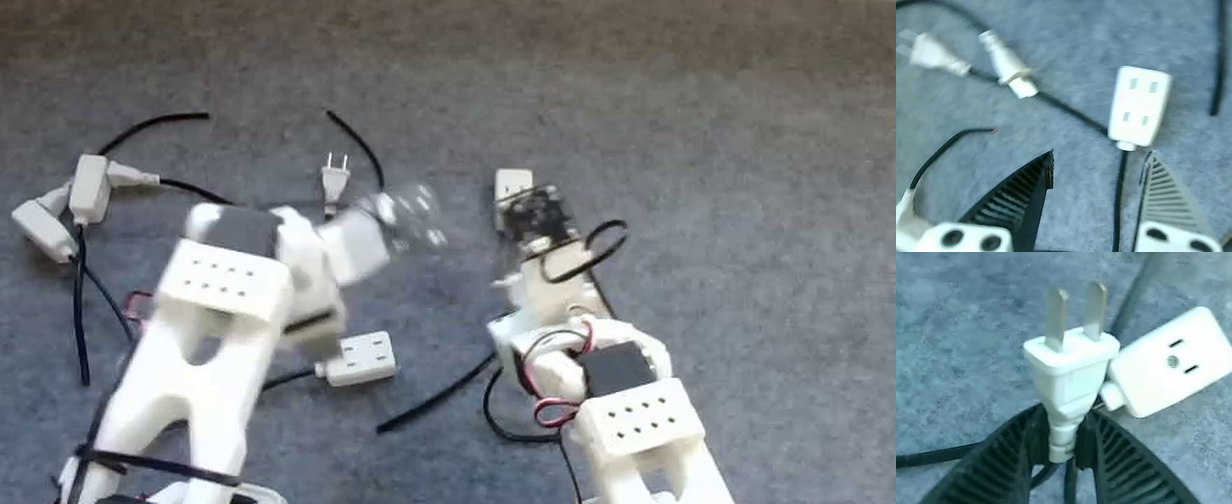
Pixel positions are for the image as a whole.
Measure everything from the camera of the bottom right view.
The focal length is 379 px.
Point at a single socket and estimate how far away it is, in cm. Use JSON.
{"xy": [1171, 361], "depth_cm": 15.0}
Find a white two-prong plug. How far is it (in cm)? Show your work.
Pixel: (1069, 365)
Edges: (1034, 381), (1108, 364)
Size in pixels = √((1108 − 1034)² + (381 − 364)²) = 76 px
Physical size ≈ 2.1 cm
Distance = focal length × physical size / size in pixels = 379 × 2.1 / 76 = 10.5 cm
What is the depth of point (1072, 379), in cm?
10.4
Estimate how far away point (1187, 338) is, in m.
0.151
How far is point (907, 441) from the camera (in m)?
0.158
